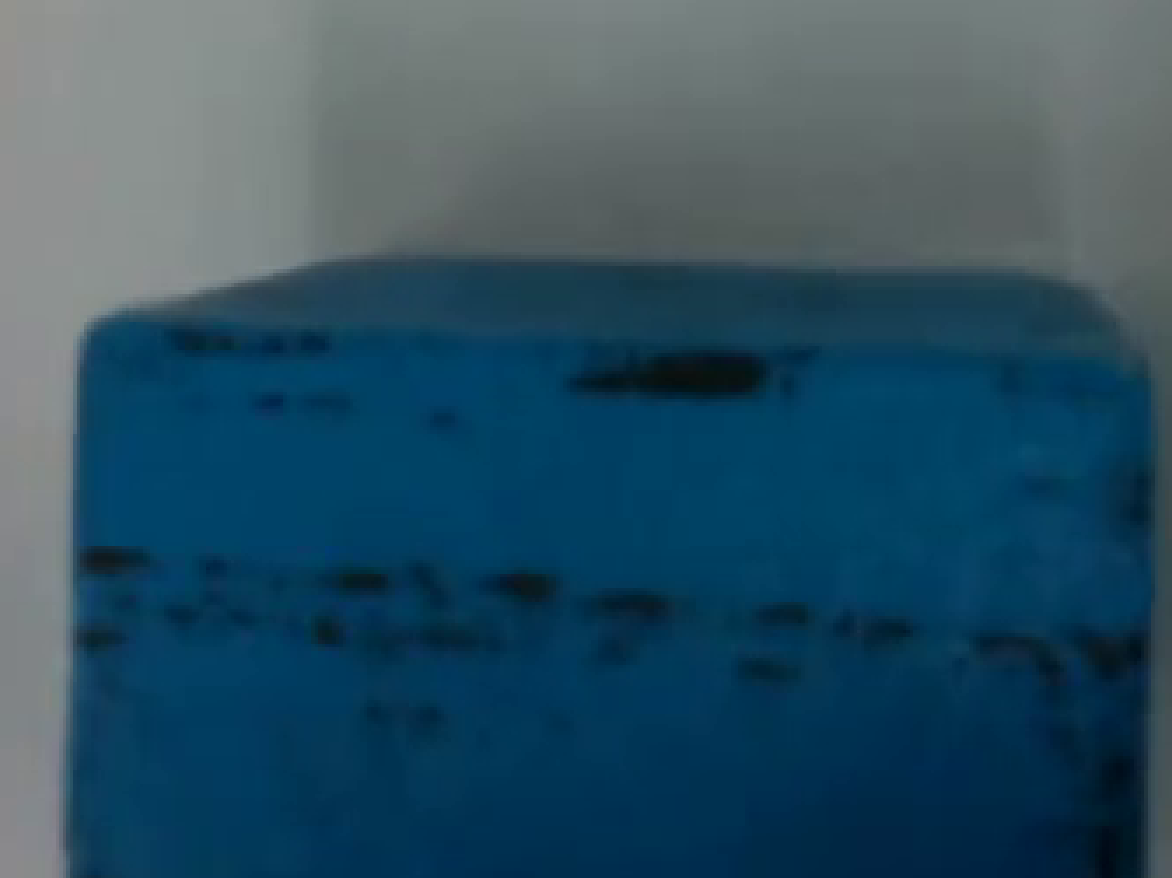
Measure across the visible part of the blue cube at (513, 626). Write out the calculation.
Physical size ≈ 5.0 cm
Edges: (75, 626), (1145, 626)
Apparent size = 1145 − 75 = 1070 px
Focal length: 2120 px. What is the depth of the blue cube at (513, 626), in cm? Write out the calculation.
Distance = focal length × physical size / apparent size = 2120 × 5.0 / 1070 = 9.9 cm
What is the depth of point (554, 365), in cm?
10.0
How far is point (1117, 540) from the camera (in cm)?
9.6
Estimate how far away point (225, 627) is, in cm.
10.1
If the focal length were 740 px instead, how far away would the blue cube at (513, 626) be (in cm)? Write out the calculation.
Distance = focal length × physical size / apparent size = 740 × 5.0 / 1070 = 3.5 cm
